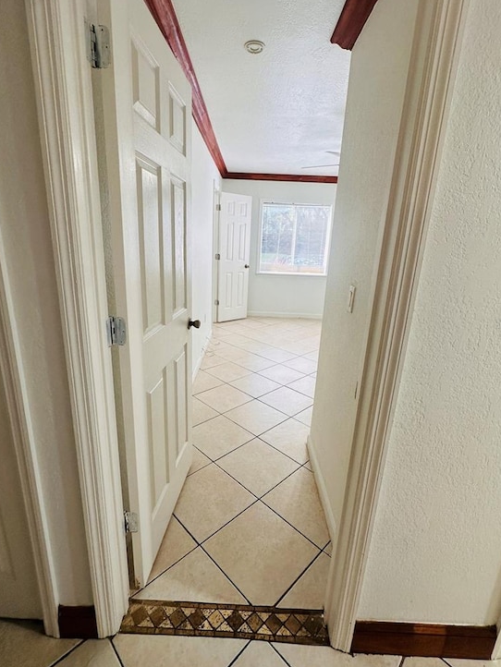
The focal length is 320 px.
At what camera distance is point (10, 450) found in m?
0.95

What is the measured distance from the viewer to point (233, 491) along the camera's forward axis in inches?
69.8

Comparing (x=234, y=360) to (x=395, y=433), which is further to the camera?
(x=234, y=360)

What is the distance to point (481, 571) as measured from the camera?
106 cm

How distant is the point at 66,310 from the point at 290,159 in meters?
4.07

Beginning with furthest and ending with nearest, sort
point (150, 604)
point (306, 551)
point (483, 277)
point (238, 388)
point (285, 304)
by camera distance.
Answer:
point (285, 304)
point (238, 388)
point (306, 551)
point (150, 604)
point (483, 277)

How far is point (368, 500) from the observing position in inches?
38.1

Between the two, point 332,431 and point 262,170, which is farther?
point 262,170

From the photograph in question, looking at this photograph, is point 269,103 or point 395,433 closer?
point 395,433

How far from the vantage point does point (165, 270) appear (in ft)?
4.14

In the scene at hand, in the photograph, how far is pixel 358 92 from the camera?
4.53 ft

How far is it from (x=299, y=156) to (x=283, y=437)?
3.41 m

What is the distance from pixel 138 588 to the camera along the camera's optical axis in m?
1.26

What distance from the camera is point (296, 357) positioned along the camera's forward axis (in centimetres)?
382

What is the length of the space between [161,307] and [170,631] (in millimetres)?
1158

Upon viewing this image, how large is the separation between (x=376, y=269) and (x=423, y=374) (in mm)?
312

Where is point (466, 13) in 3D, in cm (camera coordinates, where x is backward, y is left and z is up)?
(-63, -43, 65)

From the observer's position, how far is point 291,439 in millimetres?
2248

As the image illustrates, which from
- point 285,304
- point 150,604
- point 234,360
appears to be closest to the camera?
point 150,604

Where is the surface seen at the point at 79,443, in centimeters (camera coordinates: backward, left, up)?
(-92, 50, -32)

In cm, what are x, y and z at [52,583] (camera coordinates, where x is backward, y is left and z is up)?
(-106, 66, -83)

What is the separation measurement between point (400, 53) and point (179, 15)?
3.62 ft

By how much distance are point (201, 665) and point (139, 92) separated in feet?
6.01
